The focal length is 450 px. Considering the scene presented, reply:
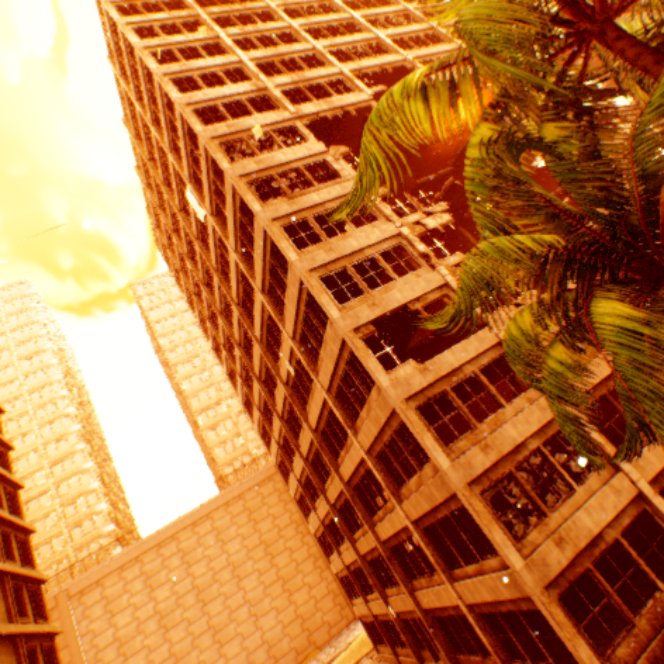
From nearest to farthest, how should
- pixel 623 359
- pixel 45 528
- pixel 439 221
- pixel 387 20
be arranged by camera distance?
1. pixel 623 359
2. pixel 439 221
3. pixel 387 20
4. pixel 45 528

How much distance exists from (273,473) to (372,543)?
117 ft

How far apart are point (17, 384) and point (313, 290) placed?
2730 inches

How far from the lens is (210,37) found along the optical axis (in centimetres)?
2531

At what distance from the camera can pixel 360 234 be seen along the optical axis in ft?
60.7

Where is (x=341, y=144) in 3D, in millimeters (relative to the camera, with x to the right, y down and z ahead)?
(647, -13320, 30430)

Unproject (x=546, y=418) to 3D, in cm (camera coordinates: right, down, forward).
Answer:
(707, 275, 1529)

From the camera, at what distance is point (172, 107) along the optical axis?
23240 mm

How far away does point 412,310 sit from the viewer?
17.0m

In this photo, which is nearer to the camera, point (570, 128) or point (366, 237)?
point (570, 128)

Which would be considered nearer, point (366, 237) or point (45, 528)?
point (366, 237)

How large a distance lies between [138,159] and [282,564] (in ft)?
146

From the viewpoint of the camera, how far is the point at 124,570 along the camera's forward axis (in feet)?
165

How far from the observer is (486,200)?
19.4 feet

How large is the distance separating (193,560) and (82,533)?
18370 millimetres

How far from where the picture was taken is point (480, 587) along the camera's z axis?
49.8 ft

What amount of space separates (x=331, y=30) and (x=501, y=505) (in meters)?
30.1

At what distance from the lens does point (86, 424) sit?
233 ft

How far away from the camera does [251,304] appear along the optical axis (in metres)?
25.7

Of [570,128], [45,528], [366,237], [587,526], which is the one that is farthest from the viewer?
[45,528]

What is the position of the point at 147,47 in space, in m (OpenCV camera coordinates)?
(-10.47, -16.19, 23.83)

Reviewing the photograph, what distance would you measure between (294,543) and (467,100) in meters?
55.0

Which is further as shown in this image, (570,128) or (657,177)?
(570,128)
